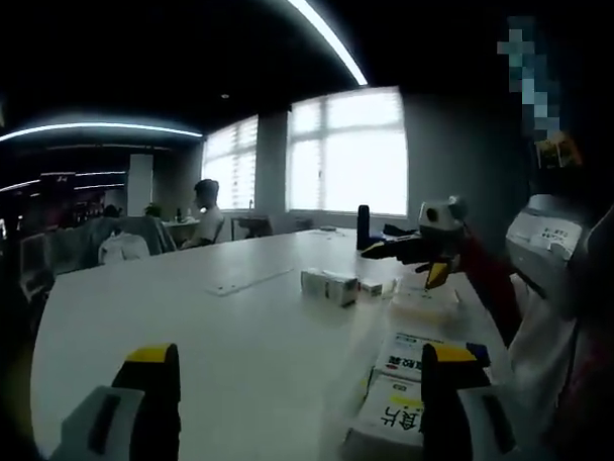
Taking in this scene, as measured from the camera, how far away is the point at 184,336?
0.270 m

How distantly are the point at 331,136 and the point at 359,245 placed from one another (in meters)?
2.204

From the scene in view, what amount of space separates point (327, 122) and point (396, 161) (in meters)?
1.136

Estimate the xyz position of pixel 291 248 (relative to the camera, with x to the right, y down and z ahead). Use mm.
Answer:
(-77, 86, 1044)

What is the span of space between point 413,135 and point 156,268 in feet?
8.970

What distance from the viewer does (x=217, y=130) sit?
4022 mm

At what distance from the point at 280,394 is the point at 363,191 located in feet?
8.755

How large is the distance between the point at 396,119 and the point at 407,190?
94.1cm

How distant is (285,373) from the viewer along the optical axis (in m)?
0.218

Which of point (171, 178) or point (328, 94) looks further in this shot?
point (171, 178)

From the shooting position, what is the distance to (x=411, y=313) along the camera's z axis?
1.204 feet

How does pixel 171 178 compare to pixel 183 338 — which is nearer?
pixel 183 338

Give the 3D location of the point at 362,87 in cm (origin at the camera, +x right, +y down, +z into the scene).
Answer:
(75.6, -199.6, 242.0)

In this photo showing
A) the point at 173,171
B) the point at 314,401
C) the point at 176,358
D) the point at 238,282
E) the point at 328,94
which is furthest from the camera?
the point at 173,171

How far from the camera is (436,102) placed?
6.387ft

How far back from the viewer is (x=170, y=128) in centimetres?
331.7

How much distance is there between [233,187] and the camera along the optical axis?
382.9cm

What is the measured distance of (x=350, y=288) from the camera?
42.4cm

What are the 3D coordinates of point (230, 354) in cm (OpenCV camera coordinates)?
(-10.6, 16.9, 24.7)

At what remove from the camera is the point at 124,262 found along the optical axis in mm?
653

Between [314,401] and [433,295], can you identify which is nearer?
[314,401]

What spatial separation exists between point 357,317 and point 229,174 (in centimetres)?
405.6

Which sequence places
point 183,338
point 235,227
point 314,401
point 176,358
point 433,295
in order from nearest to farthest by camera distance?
point 176,358 < point 314,401 < point 183,338 < point 433,295 < point 235,227
